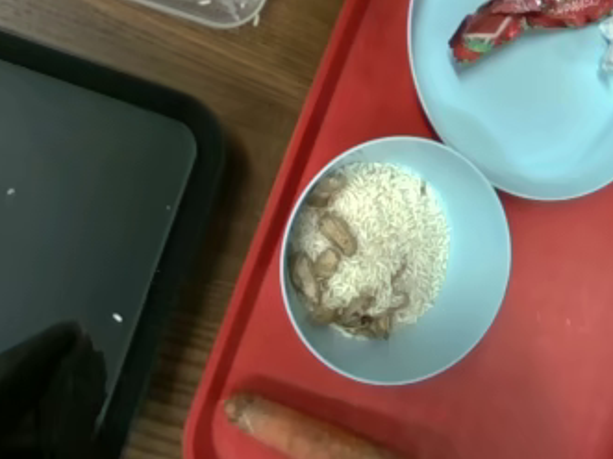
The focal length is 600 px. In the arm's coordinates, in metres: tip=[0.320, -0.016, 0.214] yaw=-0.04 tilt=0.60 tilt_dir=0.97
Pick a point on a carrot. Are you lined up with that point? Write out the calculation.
Carrot: at (310, 443)
Going straight down, the gripper lands at: (231, 224)
Error right in the image ≈ 0.037 m
Error up in the image ≈ -0.108 m
Image right, in the arm's axes = (cos(yaw), sin(yaw)) = (cos(-0.04), sin(-0.04)) = (0.999, -0.040)
Image up, in the arm's axes = (-sin(yaw), cos(yaw)) = (0.040, 0.999)
Move = error right · image right + error up · image up = 0.037 · (0.999, -0.040) + (-0.108) · (0.040, 0.999) = (0.033, -0.109) m
Target = tip + move = (0.320, -0.016) + (0.033, -0.109) = (0.353, -0.125) m
Length of the move = √(0.033² + (-0.109)²) = 0.114 m
Lined up (within 0.02 m)? 0.114 ≥ 0.02, so no
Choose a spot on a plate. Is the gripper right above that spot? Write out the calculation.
Plate: at (549, 121)
Going straight down, the gripper lands at: (231, 224)
Error right in the image ≈ 0.189 m
Error up in the image ≈ 0.061 m
Image right, in the arm's axes = (cos(yaw), sin(yaw)) = (cos(-0.04), sin(-0.04)) = (0.999, -0.040)
Image up, in the arm's axes = (-sin(yaw), cos(yaw)) = (0.040, 0.999)
Move = error right · image right + error up · image up = 0.189 · (0.999, -0.040) + 0.061 · (0.040, 0.999) = (0.191, 0.053) m
Target = tip + move = (0.320, -0.016) + (0.191, 0.053) = (0.511, 0.037) m
Length of the move = √(0.191² + 0.053²) = 0.198 m
Lined up (within 0.02 m)? 0.198 ≥ 0.02, so no
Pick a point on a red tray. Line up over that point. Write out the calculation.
Red tray: at (549, 406)
Going straight down, the gripper lands at: (231, 224)
Error right in the image ≈ 0.195 m
Error up in the image ≈ -0.117 m
Image right, in the arm's axes = (cos(yaw), sin(yaw)) = (cos(-0.04), sin(-0.04)) = (0.999, -0.040)
Image up, in the arm's axes = (-sin(yaw), cos(yaw)) = (0.040, 0.999)
Move = error right · image right + error up · image up = 0.195 · (0.999, -0.040) + (-0.117) · (0.040, 0.999) = (0.190, -0.125) m
Target = tip + move = (0.320, -0.016) + (0.190, -0.125) = (0.510, -0.141) m
Length of the move = √(0.190² + (-0.125)²) = 0.227 m
Lined up before the move (within 0.02 m)? 0.227 ≥ 0.02, so no
